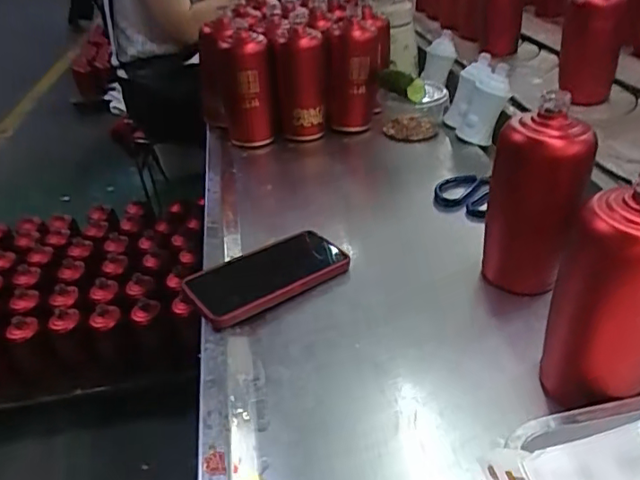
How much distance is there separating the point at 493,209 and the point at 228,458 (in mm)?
335

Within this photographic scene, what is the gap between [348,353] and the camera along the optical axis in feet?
1.598

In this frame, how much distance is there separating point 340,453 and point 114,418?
103.2cm

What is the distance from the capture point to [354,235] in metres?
0.944

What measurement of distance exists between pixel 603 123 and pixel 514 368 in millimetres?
561

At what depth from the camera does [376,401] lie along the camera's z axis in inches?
17.23

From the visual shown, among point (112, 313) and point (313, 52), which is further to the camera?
point (112, 313)

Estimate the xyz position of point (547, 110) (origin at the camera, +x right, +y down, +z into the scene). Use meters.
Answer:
(0.205, -0.117, 0.487)

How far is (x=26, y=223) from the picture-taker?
5.195 ft

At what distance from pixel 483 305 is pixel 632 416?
0.166 meters

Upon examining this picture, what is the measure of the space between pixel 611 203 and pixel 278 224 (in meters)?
0.534

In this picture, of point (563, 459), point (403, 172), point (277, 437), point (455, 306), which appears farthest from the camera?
point (403, 172)

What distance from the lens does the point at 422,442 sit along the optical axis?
401mm

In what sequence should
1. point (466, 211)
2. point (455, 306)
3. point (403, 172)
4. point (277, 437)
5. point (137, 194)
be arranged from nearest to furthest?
1. point (277, 437)
2. point (455, 306)
3. point (466, 211)
4. point (403, 172)
5. point (137, 194)

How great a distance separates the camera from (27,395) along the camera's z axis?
126.9 centimetres

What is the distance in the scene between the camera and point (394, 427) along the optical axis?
41.3 cm

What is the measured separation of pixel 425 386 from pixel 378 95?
62.5cm

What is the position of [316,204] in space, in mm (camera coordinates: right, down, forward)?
(-5, -57, 874)

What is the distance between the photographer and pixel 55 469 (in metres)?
1.219

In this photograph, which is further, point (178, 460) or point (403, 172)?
point (178, 460)

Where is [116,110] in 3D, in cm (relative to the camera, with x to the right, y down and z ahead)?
(-79.4, -50.7, 210.8)

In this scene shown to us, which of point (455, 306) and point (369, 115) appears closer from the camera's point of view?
point (455, 306)

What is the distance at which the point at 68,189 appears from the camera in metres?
2.406
